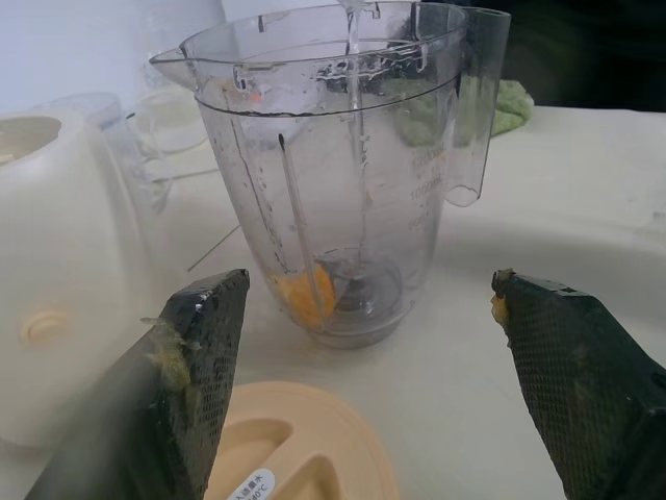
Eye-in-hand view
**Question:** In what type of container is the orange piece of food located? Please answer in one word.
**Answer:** Pitcher

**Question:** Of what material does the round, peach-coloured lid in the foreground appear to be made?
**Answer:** Hard plastic

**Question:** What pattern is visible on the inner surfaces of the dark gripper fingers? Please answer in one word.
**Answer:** Grid

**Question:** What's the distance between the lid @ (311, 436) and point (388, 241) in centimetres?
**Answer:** They're about 10.0 centimeters apart.

